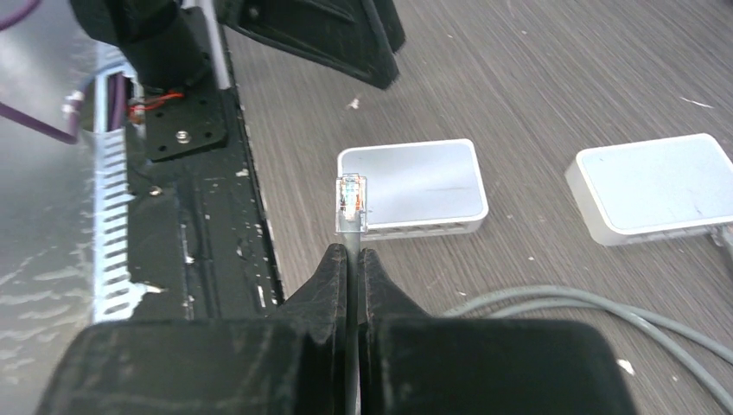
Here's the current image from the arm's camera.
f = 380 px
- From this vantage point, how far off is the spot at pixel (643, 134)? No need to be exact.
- 30 cm
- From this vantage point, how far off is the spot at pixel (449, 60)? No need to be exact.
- 36 cm
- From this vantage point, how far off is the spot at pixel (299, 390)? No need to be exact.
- 4 cm
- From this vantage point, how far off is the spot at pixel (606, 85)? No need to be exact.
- 33 cm
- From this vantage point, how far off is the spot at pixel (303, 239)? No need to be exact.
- 28 cm
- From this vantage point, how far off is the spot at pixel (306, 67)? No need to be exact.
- 37 cm
